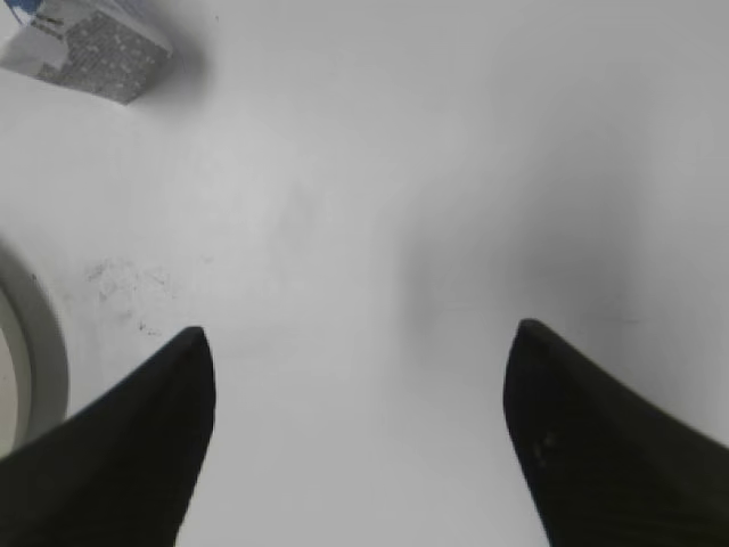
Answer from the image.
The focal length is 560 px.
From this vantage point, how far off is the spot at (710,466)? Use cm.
7.1 centimetres
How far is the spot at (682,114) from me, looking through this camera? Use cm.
28.7 centimetres
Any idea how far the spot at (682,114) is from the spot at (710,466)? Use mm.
265 millimetres
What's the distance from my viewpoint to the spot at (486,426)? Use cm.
31.8 centimetres
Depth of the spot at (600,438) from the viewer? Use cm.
8.3 centimetres
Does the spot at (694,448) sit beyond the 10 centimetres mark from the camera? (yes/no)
no
